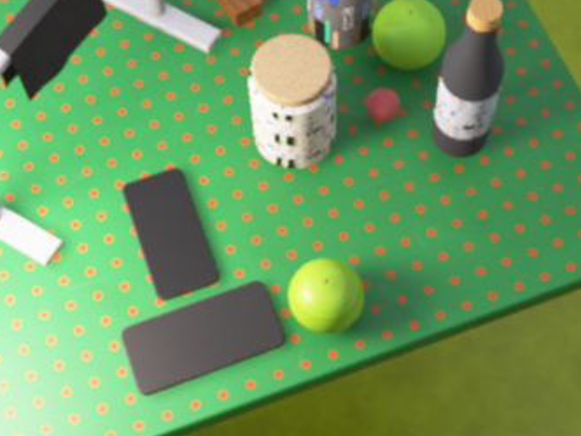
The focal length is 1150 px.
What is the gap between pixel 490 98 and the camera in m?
1.14

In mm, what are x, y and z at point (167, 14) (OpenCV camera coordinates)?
(-143, -235, 1317)

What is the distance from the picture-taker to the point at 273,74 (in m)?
1.13

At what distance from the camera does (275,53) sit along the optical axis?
3.737ft

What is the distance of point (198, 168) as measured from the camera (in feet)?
4.08

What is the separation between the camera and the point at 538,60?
1.29 metres

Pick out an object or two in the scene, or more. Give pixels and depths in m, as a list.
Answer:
- ball (382, 104): 1.232 m
- phone (202, 337): 1.151 m
- jar (293, 100): 1.116 m

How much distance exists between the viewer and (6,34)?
1.07 m

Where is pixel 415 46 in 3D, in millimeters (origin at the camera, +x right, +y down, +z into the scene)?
(134, -184, 1232)

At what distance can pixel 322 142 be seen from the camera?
120.7cm

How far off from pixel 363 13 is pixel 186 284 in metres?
0.35

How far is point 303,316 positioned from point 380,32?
13.14 inches

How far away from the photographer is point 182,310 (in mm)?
1163
